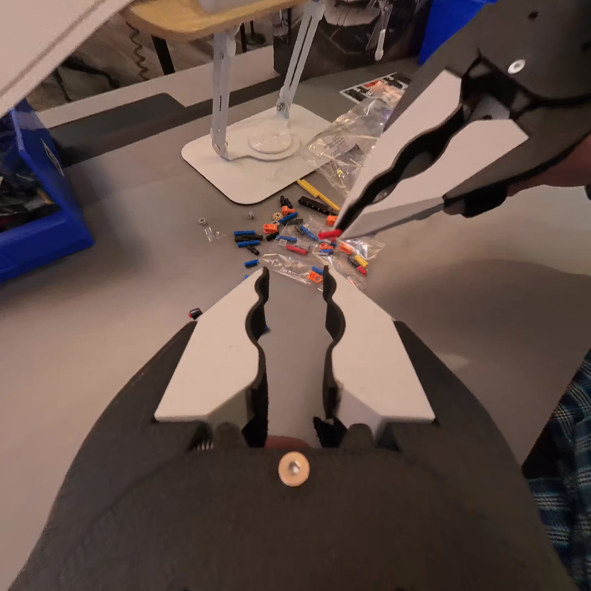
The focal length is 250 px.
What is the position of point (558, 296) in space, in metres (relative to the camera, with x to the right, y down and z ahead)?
(0.269, 0.001, 0.256)

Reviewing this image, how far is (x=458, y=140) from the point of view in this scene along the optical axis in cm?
13.3

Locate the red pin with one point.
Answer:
(329, 233)

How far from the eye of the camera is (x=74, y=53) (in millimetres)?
2176

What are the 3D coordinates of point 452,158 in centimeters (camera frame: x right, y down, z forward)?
(8.4, -7.4, 13.4)

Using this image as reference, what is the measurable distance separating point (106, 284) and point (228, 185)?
0.184m

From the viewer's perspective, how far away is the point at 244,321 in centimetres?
9.3

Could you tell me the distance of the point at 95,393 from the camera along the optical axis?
203 millimetres

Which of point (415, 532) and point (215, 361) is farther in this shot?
point (215, 361)

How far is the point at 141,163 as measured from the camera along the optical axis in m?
0.351

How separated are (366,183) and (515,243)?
24.9cm

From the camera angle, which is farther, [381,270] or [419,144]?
[381,270]

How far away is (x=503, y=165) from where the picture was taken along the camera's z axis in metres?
0.121

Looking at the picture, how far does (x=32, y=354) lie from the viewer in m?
0.218

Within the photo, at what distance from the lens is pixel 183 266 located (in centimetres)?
26.6

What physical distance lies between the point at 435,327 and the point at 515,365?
70mm

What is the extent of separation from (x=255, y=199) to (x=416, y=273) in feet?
0.689

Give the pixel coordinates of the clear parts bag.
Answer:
[319, 256]
